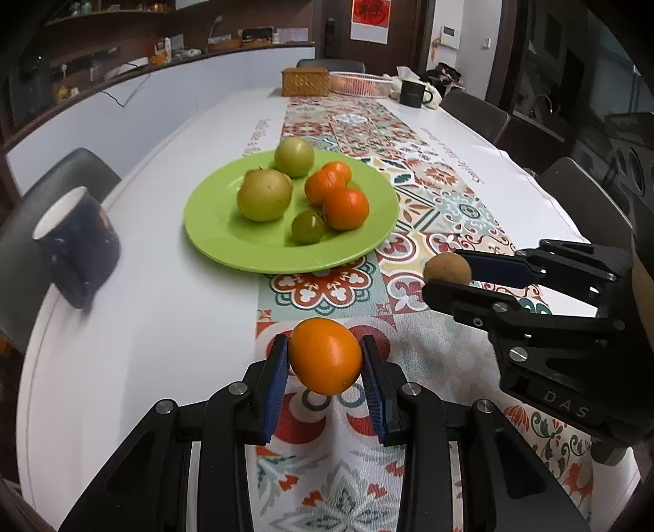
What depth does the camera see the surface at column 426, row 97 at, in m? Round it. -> 0.69
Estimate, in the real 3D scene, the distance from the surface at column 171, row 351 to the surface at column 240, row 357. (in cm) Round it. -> 5
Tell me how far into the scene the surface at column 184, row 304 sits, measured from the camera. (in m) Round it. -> 0.18
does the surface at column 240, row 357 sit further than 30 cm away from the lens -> No
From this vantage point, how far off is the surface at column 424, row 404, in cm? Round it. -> 7
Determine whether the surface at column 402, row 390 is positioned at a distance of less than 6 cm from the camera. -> No
